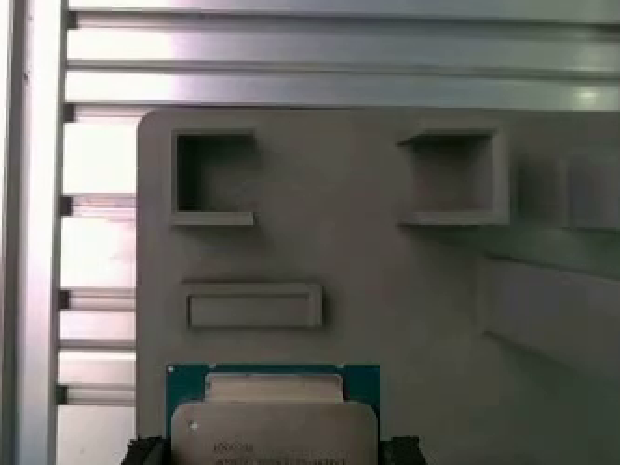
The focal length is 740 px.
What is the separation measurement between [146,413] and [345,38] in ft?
0.59

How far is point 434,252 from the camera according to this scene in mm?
315

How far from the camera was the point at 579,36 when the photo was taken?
0.33 m

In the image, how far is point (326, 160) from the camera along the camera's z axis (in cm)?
30.9

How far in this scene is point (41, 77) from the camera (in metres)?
0.30

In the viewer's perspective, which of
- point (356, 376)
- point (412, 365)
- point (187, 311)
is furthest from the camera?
point (412, 365)

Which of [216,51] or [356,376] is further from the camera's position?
[216,51]

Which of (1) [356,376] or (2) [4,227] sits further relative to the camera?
(2) [4,227]

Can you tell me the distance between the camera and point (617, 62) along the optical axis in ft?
1.08

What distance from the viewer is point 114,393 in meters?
0.31

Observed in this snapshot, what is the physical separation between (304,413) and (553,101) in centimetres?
22.1

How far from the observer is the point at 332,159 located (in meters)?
0.31

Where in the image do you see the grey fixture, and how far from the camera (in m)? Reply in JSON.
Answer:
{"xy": [380, 278], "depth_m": 0.313}

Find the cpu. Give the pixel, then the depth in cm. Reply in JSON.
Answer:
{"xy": [270, 456], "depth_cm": 15.4}

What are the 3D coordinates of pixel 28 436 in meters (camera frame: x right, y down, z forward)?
(-0.118, 0.086, 0.306)

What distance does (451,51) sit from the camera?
320mm

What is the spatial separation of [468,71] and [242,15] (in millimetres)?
100

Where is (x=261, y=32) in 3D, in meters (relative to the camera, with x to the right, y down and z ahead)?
(-0.021, -0.086, 0.311)

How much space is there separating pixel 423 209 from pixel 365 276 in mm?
37
